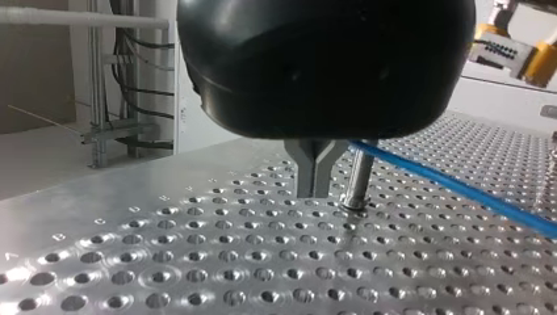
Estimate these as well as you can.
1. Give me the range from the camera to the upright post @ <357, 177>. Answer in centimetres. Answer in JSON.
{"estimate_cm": 24.3}
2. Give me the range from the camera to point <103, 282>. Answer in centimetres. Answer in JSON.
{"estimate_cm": 15.5}
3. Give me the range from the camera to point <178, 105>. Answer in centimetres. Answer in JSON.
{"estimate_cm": 162.0}
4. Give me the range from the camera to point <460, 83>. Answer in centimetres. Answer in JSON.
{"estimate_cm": 103.6}
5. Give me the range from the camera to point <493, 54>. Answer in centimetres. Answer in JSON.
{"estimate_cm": 31.8}
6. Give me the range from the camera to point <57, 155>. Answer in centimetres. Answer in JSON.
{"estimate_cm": 194.1}
